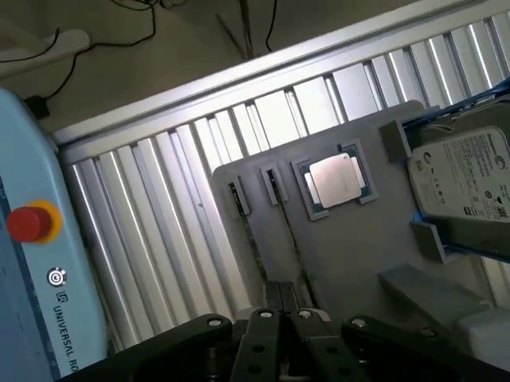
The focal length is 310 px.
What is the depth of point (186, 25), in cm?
112.3
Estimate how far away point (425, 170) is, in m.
0.255
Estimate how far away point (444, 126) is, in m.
0.218
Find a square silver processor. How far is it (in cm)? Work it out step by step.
Position in the image: (333, 174)
Edges: (315, 187), (360, 172)
Apparent span = sqrt((360 - 315)**2 + (187 - 172)**2) = 47 px
Real span ~ 4.3 cm
Distance from the camera = focal length * real span / apparent span = 310 * 4.3 / 47 = 28.4 cm
